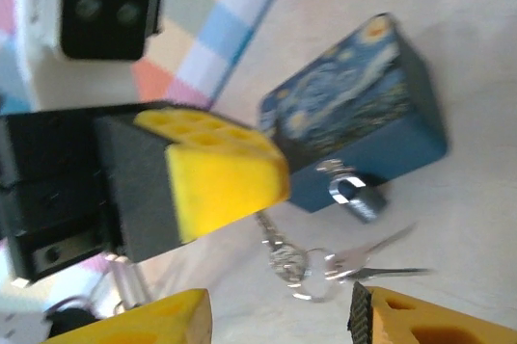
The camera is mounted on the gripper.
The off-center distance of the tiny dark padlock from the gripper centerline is 0.075 m to the right.
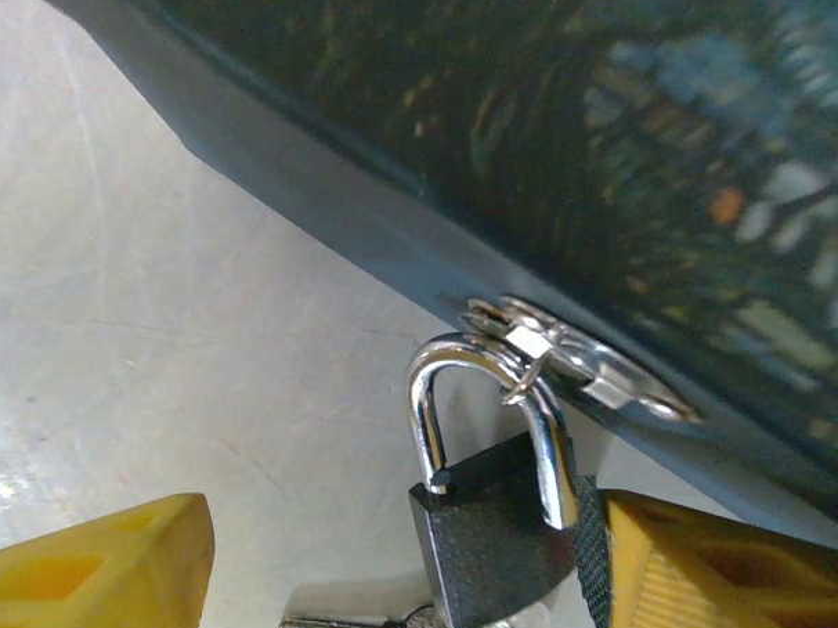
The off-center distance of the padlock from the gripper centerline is 0.017 m to the right.
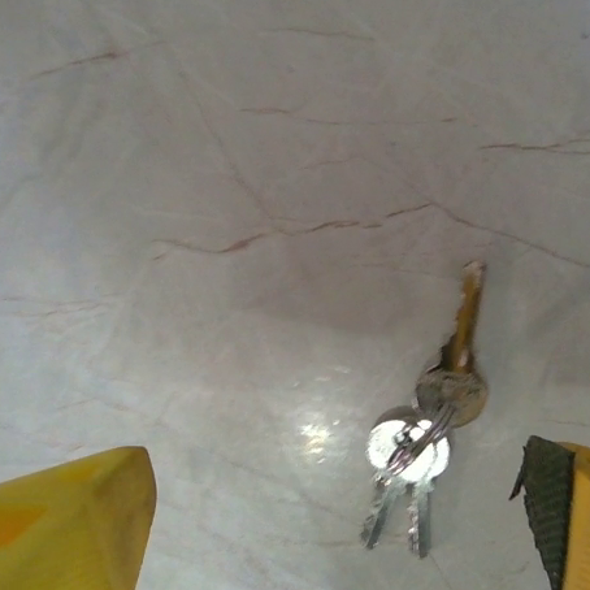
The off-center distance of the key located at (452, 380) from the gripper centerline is 0.026 m to the right.
